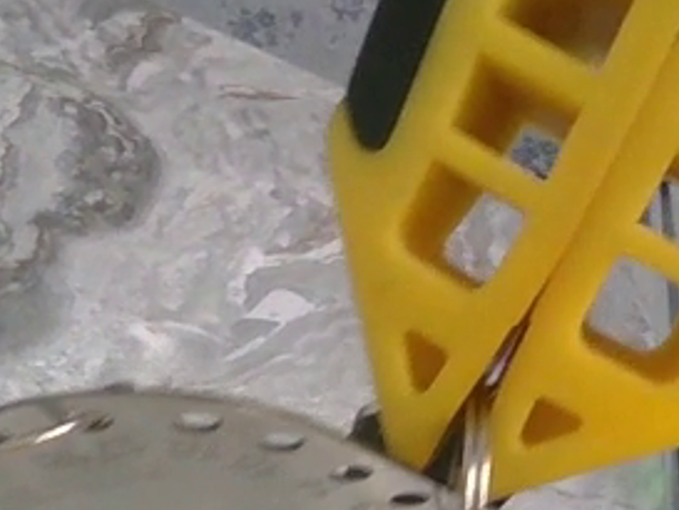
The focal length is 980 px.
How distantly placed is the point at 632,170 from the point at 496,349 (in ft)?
0.071

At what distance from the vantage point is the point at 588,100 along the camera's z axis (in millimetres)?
83

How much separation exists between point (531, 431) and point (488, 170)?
0.027m

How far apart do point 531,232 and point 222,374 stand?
0.342 metres

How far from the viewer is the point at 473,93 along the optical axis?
8.8cm

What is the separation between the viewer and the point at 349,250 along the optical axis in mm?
96

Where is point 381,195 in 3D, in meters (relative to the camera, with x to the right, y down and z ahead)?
(0.004, -0.006, 0.093)

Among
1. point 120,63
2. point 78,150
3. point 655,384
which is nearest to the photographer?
point 655,384

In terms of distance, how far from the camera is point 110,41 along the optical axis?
59.2 cm

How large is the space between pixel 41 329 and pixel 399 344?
334 mm

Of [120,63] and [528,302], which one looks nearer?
[528,302]

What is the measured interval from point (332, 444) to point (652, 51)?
47mm

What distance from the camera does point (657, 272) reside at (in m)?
0.090

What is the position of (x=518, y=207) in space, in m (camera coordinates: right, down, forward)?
(0.016, -0.004, 0.088)

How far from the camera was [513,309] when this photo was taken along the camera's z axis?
0.298 ft

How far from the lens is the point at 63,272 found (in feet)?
1.420

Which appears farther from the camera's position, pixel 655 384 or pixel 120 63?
pixel 120 63

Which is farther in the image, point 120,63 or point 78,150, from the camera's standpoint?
point 120,63

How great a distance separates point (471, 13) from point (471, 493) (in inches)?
1.86

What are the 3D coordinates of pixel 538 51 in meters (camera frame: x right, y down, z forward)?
(0.017, -0.018, 0.083)

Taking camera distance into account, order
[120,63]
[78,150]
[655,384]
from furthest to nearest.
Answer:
1. [120,63]
2. [78,150]
3. [655,384]

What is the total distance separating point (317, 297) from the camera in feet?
1.571

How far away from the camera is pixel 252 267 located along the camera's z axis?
1.571 ft
